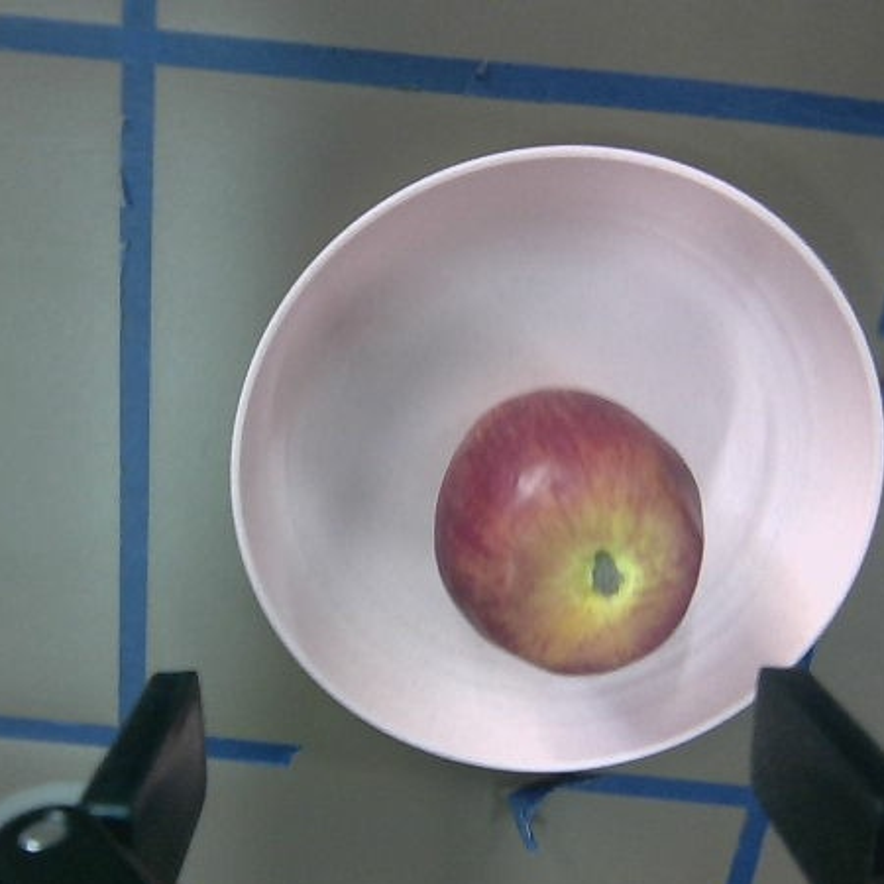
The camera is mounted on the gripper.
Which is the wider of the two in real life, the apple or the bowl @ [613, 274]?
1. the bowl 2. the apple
1.
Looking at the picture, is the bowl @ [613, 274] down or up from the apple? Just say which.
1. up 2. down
1.
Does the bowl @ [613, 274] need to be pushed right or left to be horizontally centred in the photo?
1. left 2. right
1.
